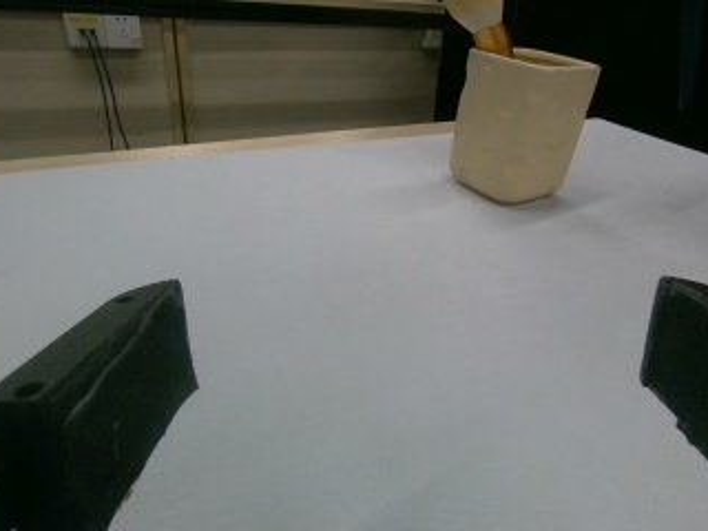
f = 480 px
How do pixel 600,350 and pixel 388,228 compare, which is closer to the camera?

Pixel 600,350.

Give me the depth of pixel 700,472.

Approximately 18.9 cm.

Please tell me whether pixel 253,313 or pixel 3,76 is farther from the camera.

Pixel 3,76.

If you measured straight from pixel 76,105 to pixel 253,313 with a ruler, what would you get?

Approximately 133.4 cm.

